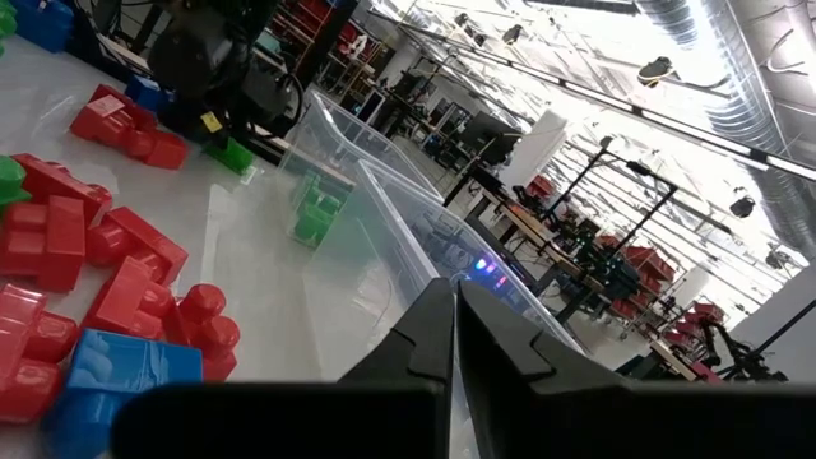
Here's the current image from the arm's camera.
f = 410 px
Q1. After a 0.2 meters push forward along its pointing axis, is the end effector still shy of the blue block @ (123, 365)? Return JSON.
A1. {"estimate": false}

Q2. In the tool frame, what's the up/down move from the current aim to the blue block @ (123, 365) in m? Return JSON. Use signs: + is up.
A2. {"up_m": -0.085}

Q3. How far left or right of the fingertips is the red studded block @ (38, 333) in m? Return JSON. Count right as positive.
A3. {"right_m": -0.195}

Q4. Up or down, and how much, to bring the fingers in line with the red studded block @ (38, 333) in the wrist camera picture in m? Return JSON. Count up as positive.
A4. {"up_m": -0.065}

